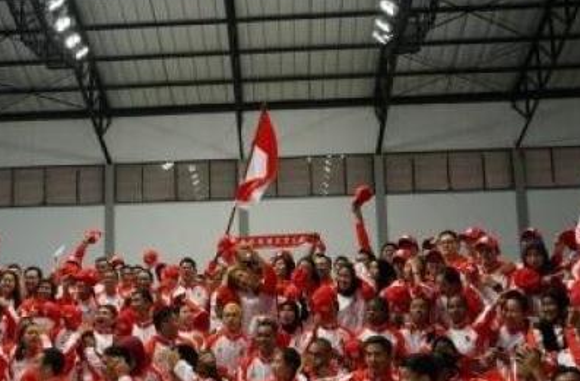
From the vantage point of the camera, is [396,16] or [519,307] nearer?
[519,307]

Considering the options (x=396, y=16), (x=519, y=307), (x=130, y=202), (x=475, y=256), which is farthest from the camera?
(x=130, y=202)

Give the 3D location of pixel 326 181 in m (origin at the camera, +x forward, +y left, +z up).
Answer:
(19.02, -0.91, 0.21)

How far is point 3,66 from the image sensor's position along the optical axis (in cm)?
1752

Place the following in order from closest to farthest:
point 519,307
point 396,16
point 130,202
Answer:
point 519,307
point 396,16
point 130,202

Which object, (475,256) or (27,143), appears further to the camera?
(27,143)

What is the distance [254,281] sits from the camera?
300 inches

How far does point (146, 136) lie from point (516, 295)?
1394 cm

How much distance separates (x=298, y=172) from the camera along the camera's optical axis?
1901 cm

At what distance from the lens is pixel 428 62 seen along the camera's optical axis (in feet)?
60.1

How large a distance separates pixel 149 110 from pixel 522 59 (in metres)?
9.24

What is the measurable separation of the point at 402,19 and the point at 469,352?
9867mm

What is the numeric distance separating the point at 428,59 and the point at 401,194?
338 centimetres

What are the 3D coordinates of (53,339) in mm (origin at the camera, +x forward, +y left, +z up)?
(7730, 2590, -1630)

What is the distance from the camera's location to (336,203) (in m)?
18.8

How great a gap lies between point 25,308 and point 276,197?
35.9 ft

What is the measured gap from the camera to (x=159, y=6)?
16.2m

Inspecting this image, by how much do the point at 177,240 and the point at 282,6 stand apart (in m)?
6.33

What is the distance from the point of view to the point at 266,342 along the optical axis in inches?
247

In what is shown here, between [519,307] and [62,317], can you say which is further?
[62,317]

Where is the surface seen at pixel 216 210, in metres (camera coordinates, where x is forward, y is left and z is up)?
(18.80, 1.89, -0.53)

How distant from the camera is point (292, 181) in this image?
1895 cm

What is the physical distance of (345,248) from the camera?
18633 millimetres
